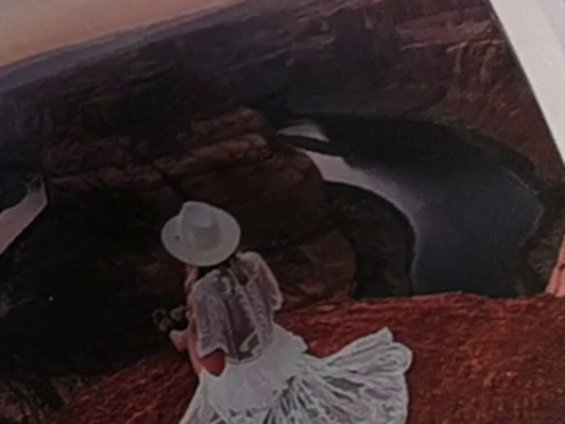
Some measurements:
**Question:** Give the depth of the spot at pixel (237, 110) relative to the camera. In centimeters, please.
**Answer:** 20.9cm

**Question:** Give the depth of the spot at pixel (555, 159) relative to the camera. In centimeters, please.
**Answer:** 23.0cm

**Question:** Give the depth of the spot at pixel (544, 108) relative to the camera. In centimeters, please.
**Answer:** 23.5cm

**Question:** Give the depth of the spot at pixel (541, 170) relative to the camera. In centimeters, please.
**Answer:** 22.8cm

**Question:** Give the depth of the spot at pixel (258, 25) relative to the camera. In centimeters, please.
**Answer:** 21.8cm

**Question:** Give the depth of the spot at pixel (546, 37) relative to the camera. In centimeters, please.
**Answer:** 24.3cm

